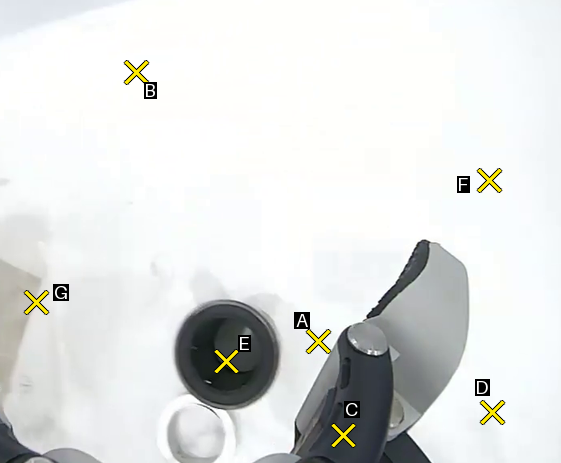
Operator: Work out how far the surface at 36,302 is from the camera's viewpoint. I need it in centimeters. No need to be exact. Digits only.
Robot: 26
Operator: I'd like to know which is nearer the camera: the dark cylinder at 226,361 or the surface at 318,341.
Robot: dark cylinder at 226,361
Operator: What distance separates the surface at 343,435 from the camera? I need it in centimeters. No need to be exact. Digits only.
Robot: 7
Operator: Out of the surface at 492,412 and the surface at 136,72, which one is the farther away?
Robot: surface at 136,72
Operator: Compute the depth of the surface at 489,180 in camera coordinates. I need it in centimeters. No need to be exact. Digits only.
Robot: 27
